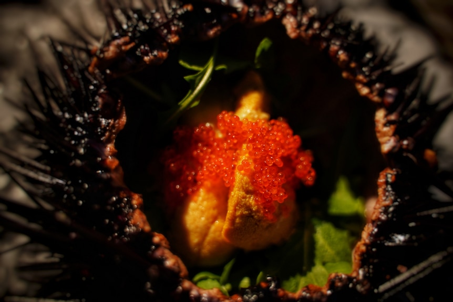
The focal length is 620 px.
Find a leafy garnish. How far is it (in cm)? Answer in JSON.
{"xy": [192, 92], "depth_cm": 13.3}
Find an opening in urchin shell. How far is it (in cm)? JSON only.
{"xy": [289, 101], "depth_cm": 15.4}
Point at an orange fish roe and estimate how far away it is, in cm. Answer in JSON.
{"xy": [227, 152], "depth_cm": 13.4}
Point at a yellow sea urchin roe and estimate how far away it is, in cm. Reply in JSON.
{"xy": [235, 181], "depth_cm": 12.7}
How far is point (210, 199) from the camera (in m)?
0.133
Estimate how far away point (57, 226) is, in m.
0.116
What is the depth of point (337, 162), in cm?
14.7
